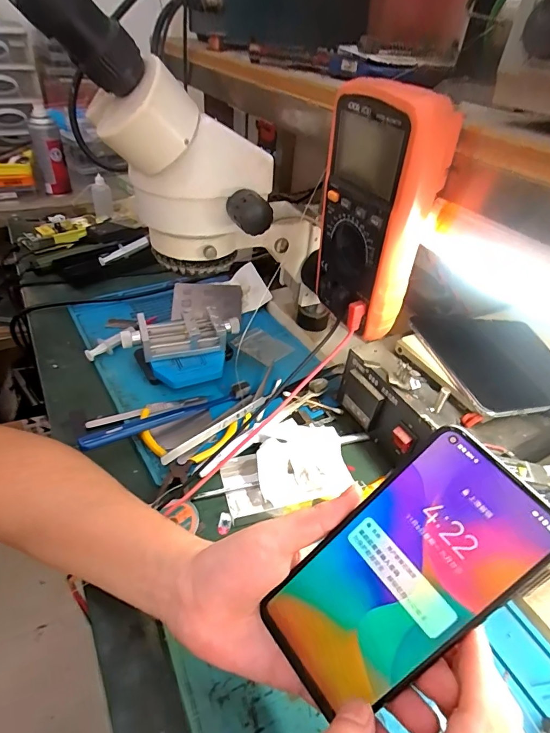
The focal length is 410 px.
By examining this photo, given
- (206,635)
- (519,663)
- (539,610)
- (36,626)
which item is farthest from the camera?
(36,626)

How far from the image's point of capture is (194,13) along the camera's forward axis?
0.649 m

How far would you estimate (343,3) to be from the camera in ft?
2.243

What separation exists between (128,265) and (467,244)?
552mm

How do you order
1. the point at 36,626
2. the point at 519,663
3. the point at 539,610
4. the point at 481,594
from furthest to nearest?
the point at 36,626, the point at 539,610, the point at 519,663, the point at 481,594

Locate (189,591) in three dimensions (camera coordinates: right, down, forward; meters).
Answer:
(-0.051, 0.134, 0.245)

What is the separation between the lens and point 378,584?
22.0cm

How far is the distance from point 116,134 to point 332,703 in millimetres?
378

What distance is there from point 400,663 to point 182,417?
11.79 inches

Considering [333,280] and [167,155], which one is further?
[333,280]

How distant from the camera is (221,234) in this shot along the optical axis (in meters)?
0.389

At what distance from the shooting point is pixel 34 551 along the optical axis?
0.308 metres

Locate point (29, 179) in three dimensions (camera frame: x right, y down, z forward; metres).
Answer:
(-0.481, -0.368, 0.801)

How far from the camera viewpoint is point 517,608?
32.7 centimetres

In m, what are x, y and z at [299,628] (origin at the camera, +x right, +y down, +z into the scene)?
(0.014, 0.147, 0.231)

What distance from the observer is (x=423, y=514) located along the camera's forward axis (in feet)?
0.713

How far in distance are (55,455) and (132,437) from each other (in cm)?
8.8

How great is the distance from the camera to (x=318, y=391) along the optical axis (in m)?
0.480

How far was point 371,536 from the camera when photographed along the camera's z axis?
8.88 inches

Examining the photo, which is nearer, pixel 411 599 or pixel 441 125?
pixel 411 599

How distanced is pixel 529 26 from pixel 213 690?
0.441 m

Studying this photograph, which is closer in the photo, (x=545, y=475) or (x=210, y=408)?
(x=545, y=475)

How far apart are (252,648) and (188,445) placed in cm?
19.9
